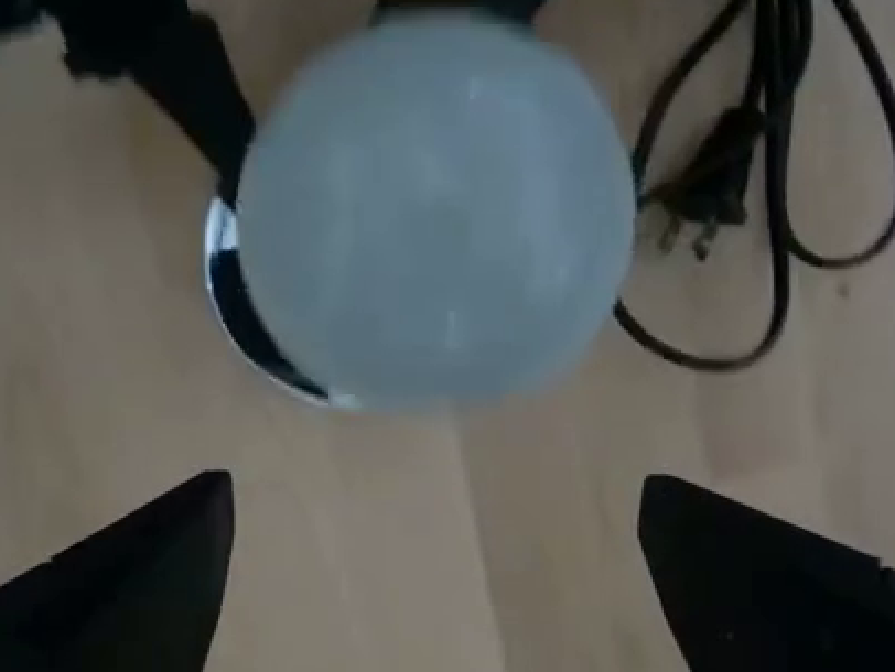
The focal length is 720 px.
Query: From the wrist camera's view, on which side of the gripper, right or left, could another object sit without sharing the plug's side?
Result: left
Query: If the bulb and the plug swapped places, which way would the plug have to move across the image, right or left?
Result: left
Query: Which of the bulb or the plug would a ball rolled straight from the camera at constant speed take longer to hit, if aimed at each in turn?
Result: the plug
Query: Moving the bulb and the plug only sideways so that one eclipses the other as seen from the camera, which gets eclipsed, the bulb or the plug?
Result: the plug
